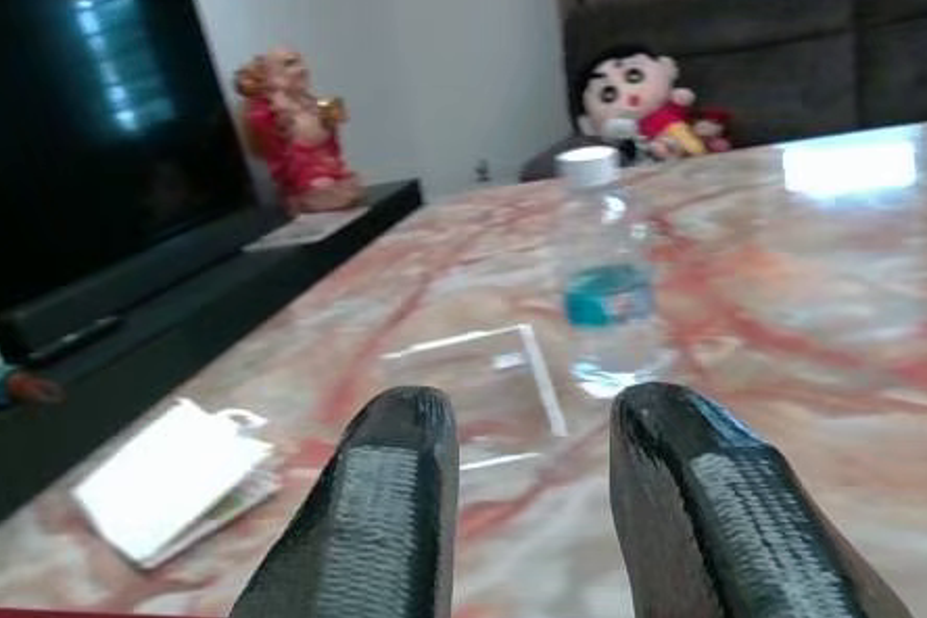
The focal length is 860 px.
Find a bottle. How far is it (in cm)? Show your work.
Pixel: (619, 353)
Endpoints: (562, 278), (649, 263)
Size in the image = sqrt((649 - 562)**2 + (278 - 263)**2) = 88 px
Actual size ~ 4.7 cm
Distance = focal length * actual size / size in the image = 860 * 4.7 / 88 = 45.9 cm
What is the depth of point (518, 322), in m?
0.62
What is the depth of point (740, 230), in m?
0.73
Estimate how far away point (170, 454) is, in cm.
48.0
